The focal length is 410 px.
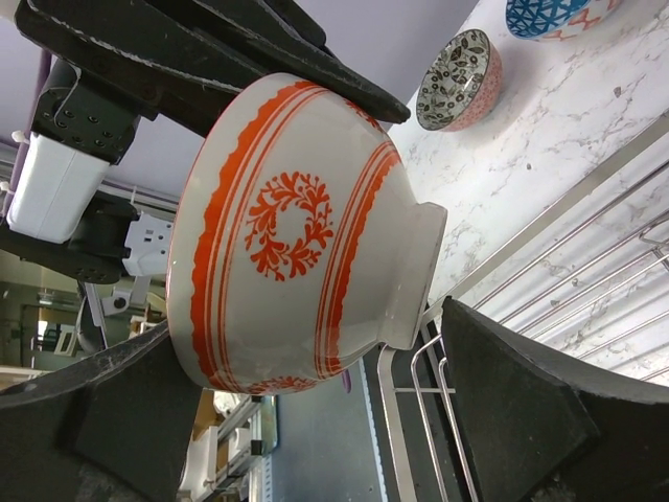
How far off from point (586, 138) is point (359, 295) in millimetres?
353

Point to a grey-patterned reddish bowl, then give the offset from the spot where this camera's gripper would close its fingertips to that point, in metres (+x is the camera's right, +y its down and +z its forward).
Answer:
[459,80], offset (0.161, -0.236, 0.361)

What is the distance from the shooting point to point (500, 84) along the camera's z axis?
444 mm

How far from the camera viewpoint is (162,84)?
0.525ft

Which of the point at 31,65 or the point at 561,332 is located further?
the point at 31,65

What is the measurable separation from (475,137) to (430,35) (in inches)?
10.01

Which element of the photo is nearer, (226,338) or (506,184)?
(226,338)

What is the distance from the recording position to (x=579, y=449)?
6.7 cm

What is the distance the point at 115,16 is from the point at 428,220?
12.0 cm

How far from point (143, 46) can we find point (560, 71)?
41.2 cm

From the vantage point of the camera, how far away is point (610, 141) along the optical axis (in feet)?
1.123

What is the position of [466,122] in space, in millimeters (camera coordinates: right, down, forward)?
(151, -145, 457)

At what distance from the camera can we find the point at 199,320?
0.103m

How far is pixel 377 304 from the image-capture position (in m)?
0.118

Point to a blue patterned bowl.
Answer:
(554, 13)

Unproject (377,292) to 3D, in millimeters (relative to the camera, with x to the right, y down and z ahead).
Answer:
(13, 11, 116)

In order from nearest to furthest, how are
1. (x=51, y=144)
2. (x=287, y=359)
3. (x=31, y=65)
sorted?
(x=287, y=359), (x=51, y=144), (x=31, y=65)

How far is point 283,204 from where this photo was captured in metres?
0.100

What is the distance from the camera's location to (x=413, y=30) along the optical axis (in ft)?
2.089
